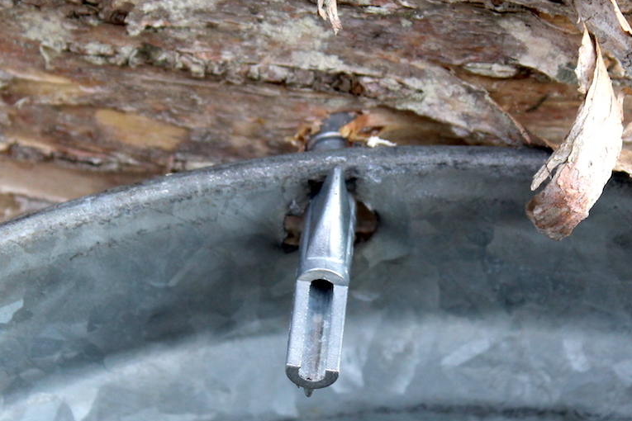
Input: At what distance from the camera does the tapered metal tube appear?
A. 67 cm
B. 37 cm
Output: B
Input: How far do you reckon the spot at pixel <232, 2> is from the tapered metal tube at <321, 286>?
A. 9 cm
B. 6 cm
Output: A
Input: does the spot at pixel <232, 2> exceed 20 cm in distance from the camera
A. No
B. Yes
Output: B
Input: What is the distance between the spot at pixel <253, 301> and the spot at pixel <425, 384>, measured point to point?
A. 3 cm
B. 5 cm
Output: B
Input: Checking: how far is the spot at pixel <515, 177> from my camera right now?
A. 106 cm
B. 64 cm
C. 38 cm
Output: C
